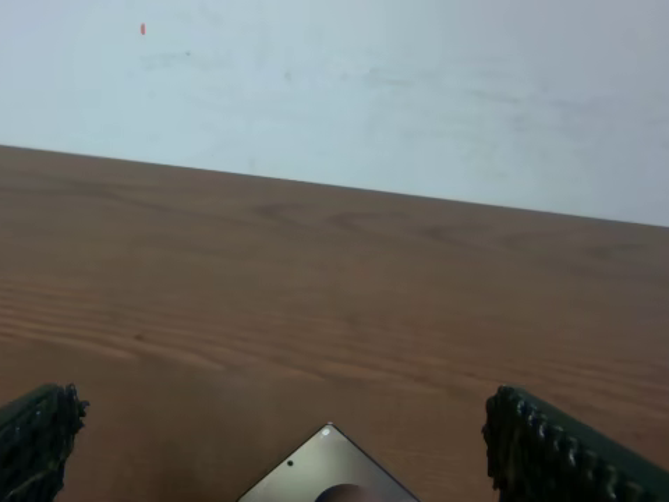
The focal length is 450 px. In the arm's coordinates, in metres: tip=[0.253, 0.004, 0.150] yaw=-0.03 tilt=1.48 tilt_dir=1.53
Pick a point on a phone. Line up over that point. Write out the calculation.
Phone: at (328, 473)
Where the gripper would land: below the image
Offset right in the image ~ 0.042 m
Offset up in the image ~ 0.085 m
Image right, in the arm's axes = (cos(yaw), sin(yaw)) = (cos(-0.03), sin(-0.03)) = (1.000, -0.030)
Image up, in the arm's axes = (-sin(yaw), cos(yaw)) = (0.030, 1.000)
Move = offset right * image right + offset up * image up = 0.042 * (1.000, -0.030) + 0.085 * (0.030, 1.000) = (0.045, 0.084) m
Goal = tip + move = (0.253, 0.004) + (0.045, 0.084) = (0.298, 0.088) m
Distance to move = sqrt(0.045**2 + 0.084**2) = 0.095 m
Lined up before the move (within 0.02 m)? 0.095 >= 0.02, so no
